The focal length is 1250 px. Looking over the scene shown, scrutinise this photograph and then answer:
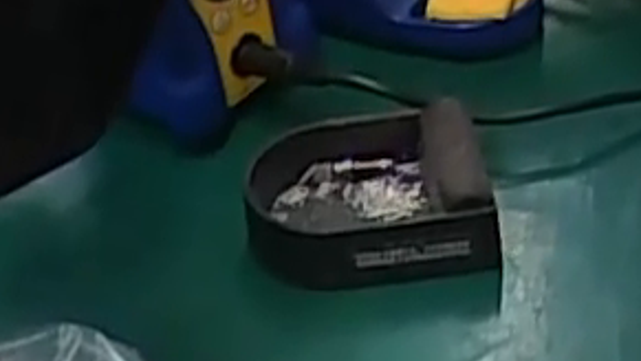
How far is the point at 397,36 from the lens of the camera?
649 mm

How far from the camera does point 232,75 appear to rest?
60.9 centimetres

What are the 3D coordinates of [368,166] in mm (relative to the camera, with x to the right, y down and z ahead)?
(22, -6, 563)

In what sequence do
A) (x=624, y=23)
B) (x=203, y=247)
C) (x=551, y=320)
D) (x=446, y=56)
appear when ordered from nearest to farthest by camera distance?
1. (x=551, y=320)
2. (x=203, y=247)
3. (x=446, y=56)
4. (x=624, y=23)

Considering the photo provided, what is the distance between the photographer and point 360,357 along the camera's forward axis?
492 millimetres

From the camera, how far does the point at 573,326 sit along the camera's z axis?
0.484 m

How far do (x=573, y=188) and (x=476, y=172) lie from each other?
0.067 m

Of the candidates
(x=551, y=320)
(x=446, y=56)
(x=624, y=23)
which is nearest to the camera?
(x=551, y=320)

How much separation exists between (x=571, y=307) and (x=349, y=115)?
0.137m

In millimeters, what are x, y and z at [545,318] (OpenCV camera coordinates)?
(88, 54, 489)

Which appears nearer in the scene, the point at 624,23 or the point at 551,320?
the point at 551,320

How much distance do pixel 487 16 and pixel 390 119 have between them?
106 mm

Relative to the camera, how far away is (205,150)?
23.15 inches

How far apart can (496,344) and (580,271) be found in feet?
0.174

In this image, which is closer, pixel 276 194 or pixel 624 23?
pixel 276 194

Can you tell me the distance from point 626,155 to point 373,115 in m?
0.119

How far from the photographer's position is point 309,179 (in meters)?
0.563

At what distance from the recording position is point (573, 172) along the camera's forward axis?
568mm

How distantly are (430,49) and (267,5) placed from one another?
8.9 centimetres

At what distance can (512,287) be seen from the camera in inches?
19.78

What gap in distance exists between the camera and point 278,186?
55.9 cm

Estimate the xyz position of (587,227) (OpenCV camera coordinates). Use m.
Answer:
(0.113, 0.020, 0.529)

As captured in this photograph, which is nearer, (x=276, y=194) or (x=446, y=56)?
(x=276, y=194)
